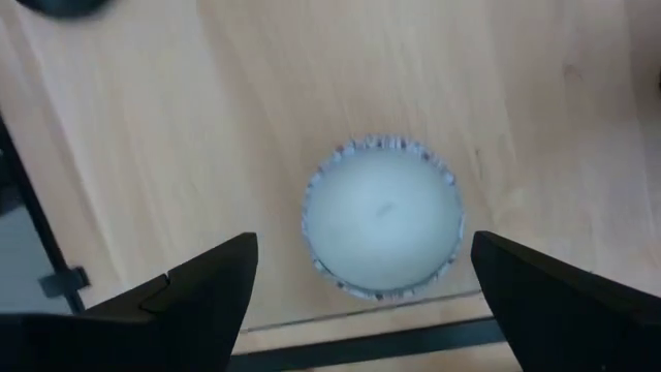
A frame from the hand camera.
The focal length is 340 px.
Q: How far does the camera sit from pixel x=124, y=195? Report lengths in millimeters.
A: Somewhere near 168 millimeters.
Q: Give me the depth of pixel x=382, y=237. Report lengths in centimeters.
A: The depth is 12.4 centimeters.
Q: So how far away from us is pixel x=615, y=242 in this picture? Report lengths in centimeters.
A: It's 28.3 centimeters away.
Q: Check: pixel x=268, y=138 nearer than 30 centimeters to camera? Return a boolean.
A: true
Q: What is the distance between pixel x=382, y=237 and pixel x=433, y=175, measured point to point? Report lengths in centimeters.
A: roughly 2.9 centimeters
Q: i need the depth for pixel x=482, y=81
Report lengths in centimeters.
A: Approximately 27.2 centimeters.
